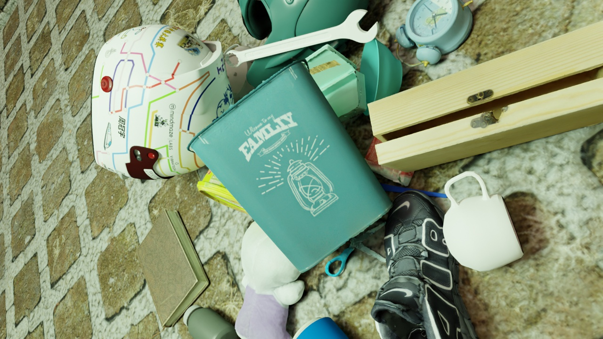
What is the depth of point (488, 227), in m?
0.481
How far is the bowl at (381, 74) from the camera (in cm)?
67.1
